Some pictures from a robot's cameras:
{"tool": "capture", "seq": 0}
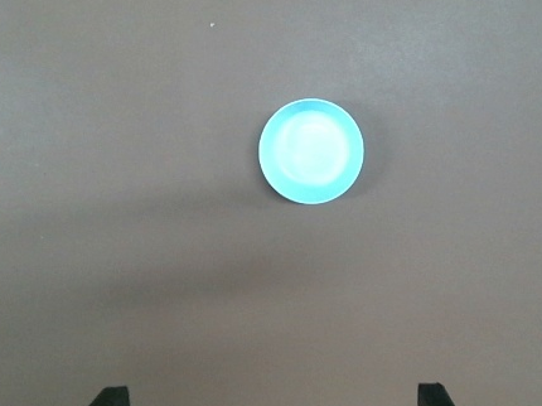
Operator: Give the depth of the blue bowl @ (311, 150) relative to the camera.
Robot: around 594 mm
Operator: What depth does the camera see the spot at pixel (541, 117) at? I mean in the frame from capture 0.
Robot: around 567 mm
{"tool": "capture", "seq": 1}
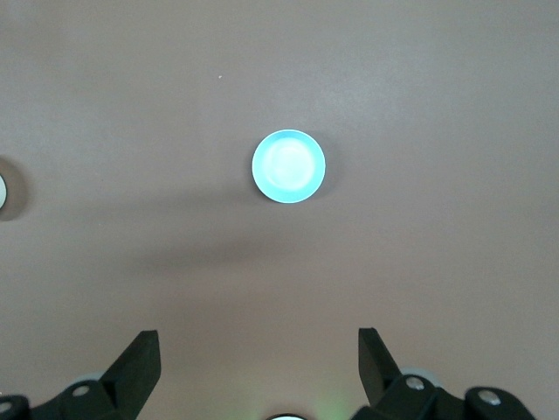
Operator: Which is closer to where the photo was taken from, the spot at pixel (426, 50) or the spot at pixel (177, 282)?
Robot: the spot at pixel (426, 50)
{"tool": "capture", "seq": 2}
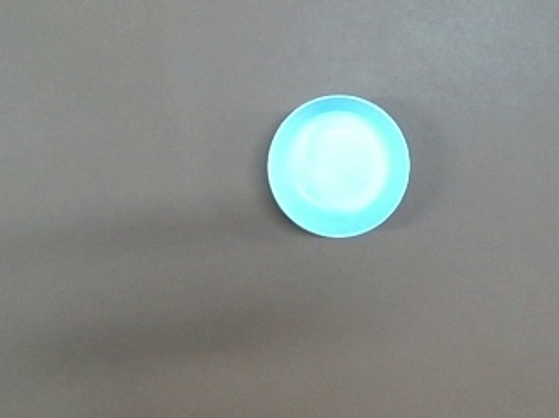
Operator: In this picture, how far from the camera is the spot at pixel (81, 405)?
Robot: around 654 mm
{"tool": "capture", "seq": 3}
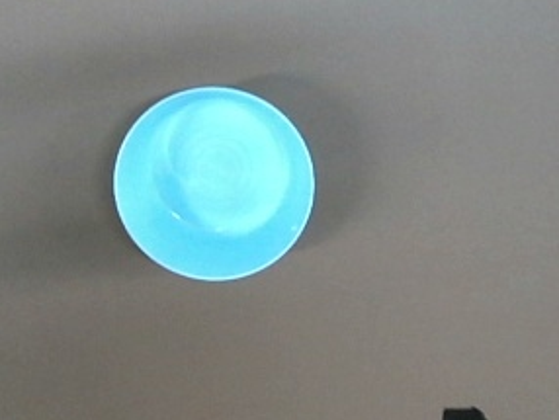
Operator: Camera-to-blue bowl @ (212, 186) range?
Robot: around 498 mm
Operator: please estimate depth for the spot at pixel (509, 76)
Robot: around 480 mm
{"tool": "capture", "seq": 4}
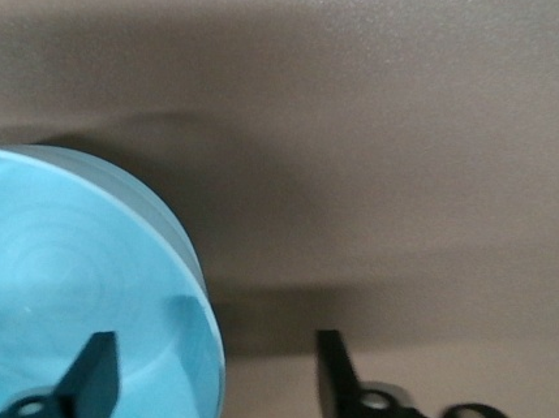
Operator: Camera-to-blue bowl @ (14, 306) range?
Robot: around 175 mm
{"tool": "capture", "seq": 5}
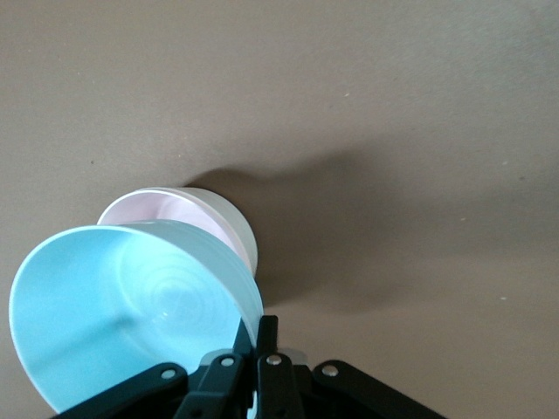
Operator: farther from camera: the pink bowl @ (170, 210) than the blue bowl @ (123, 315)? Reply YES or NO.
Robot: YES
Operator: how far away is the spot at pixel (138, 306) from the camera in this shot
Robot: around 196 mm
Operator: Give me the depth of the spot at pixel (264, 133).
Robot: around 235 mm
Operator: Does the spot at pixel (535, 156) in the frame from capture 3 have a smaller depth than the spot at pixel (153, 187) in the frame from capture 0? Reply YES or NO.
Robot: YES
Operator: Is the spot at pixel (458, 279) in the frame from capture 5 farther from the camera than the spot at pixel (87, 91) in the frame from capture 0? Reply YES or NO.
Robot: NO
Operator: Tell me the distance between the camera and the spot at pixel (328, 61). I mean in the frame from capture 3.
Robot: around 476 mm
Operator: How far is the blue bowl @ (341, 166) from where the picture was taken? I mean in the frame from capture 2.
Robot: around 590 mm
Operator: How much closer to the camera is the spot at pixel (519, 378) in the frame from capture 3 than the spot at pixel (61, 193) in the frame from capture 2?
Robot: 81 mm
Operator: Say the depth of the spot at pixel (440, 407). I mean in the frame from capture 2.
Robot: around 620 mm
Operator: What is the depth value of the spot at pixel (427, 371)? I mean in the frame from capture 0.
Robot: around 637 mm
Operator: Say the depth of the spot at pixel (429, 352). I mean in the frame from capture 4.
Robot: around 187 mm
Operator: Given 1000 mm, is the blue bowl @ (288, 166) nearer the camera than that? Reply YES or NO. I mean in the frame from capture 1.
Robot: YES
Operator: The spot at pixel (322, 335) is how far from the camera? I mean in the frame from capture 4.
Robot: around 161 mm
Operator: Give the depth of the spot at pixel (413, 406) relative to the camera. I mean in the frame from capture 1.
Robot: around 94 mm
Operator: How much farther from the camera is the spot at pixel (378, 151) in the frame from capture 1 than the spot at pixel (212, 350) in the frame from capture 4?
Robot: 440 mm
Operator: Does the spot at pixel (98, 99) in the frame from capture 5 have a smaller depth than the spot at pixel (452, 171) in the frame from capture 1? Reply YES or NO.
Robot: YES
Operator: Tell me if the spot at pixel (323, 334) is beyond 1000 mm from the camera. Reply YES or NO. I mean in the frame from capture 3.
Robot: NO
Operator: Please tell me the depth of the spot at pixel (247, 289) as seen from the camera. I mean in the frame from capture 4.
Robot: around 178 mm
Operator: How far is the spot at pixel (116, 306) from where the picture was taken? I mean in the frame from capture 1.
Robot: around 661 mm
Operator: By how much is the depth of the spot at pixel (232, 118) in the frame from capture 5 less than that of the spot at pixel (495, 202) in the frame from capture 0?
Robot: 354 mm
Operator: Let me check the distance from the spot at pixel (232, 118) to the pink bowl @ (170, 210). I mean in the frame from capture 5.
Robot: around 78 mm
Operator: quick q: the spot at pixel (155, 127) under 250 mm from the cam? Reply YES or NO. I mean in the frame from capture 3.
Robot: NO
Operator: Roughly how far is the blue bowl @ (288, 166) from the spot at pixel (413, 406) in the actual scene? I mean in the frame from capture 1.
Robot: around 514 mm
